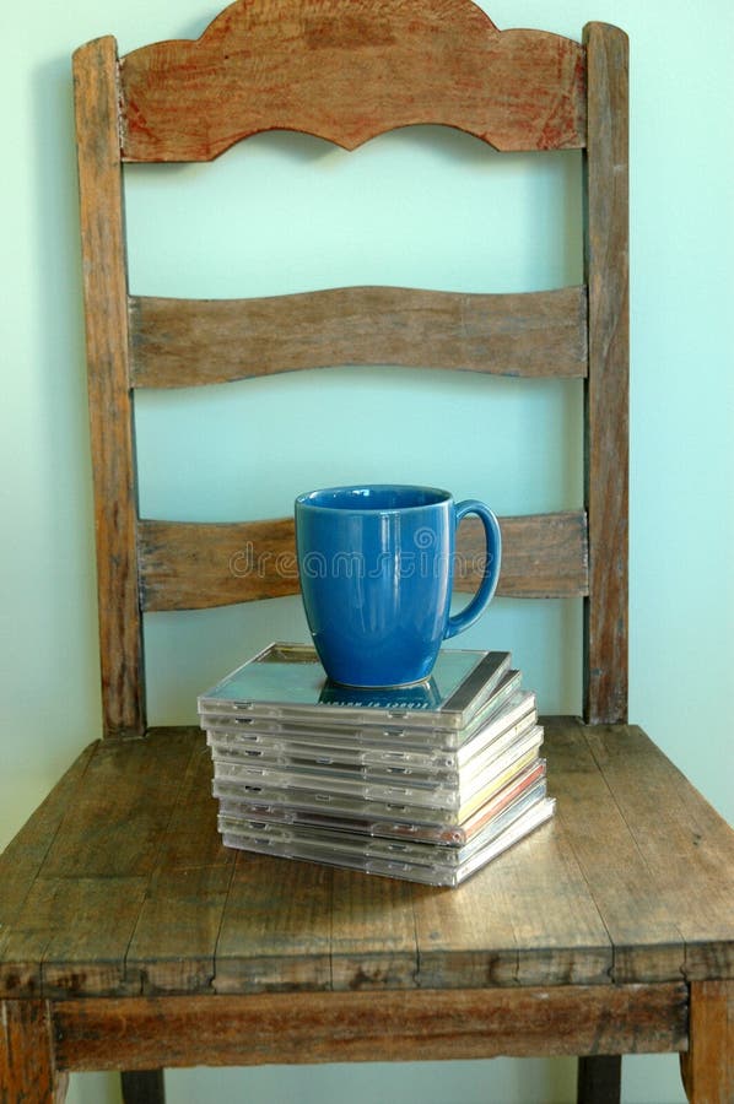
depth difference (the horizontal chair slat at (355, 335) farther than the blue ceramic mug at (384, 577)): 6 inches
distance camera to the stack of cd cases at (376, 764): 39 inches
estimated depth of point (404, 833): 39 inches
depth reading for point (173, 437): 49 inches
point (555, 423) depth (from camera): 49 inches
